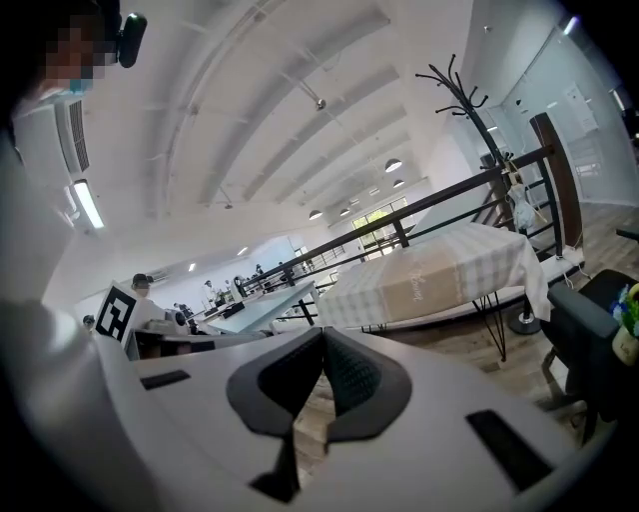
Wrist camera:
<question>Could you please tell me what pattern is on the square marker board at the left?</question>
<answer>It has a blocky black and white pattern, like a printed fiducial marker.</answer>
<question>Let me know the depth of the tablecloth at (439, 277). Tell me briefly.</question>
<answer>Relative to the camera, the tablecloth at (439, 277) sits at a depth of 49.3 centimeters.</answer>
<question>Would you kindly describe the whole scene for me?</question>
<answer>This is a tilted, wide-angle view of a bright indoor space with a white ceiling and hanging lamps. A cloth-covered table stands beside a dark railing, with a branching coat stand and a dark chair on the right. A few people are visible toward the left, and gripper jaws are in the foreground.</answer>
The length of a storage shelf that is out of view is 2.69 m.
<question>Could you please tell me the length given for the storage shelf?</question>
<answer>The storage shelf's given length is 2.69 m.</answer>
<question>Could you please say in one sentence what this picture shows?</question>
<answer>It shows a fisheye view from a gripper-mounted camera in a large, bright room with furniture, a railing and some people.</answer>
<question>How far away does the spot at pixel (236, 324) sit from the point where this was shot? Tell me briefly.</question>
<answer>From where the picture was taken, the spot at pixel (236, 324) is about 100.0 centimeters away.</answer>
